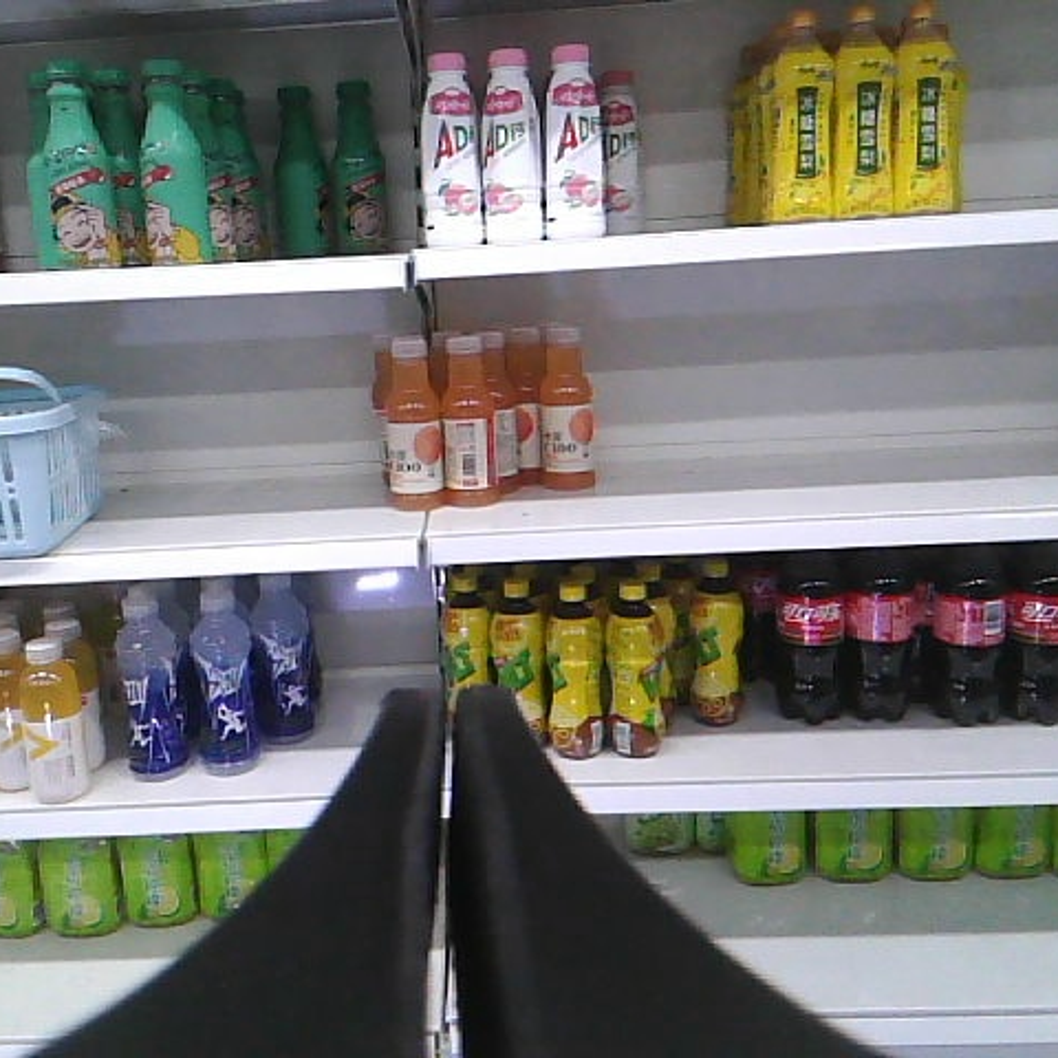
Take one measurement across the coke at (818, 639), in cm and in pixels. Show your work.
Actual size ~ 7.3 cm
Endpoints: (779, 639), (843, 639)
Size in pixels = 843 - 779 = 64 px
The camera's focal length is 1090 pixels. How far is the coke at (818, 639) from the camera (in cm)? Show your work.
Depth = focal length * actual size / size in pixels = 1090 * 7.3 / 64 = 124.3 cm
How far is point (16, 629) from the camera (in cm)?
128.2
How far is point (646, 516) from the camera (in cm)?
118.1
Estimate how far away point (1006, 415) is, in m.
1.431
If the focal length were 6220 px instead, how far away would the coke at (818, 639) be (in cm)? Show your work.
Depth = focal length * actual size / size in pixels = 6220 * 7.3 / 64 = 709.5 cm
